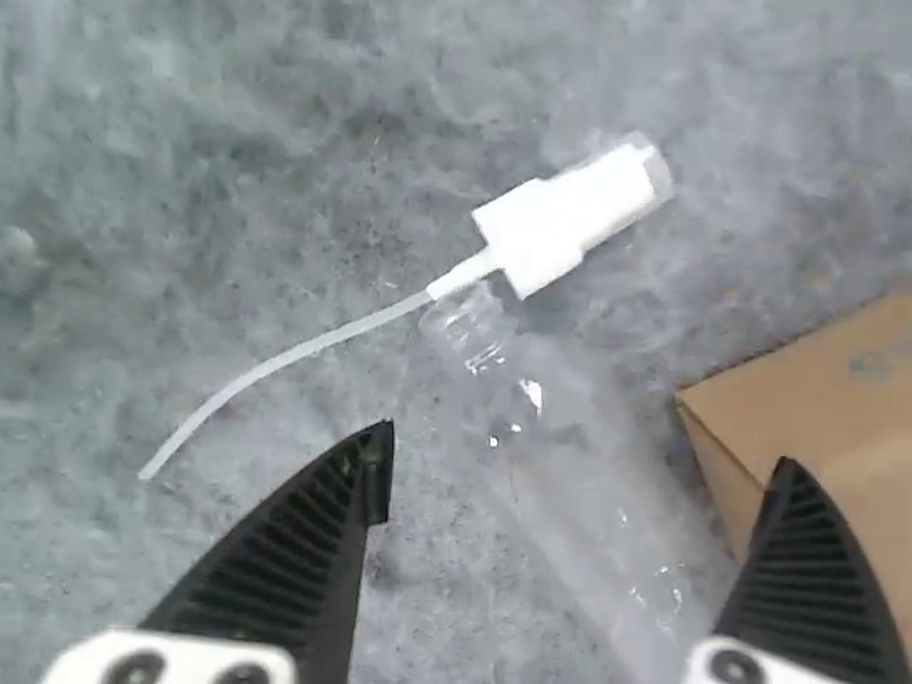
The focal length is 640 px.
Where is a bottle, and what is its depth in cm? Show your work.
Pixel: (562, 456)
Endpoints: (515, 522), (636, 430)
Size in the image = √((636 - 515)² + (522 - 430)²) = 152 px
True size ≈ 4.2 cm
Distance = focal length · true size / size in the image = 640 · 4.2 / 152 = 17.7 cm
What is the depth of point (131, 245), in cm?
14.8
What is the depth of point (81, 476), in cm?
16.6
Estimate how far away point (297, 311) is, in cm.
15.6
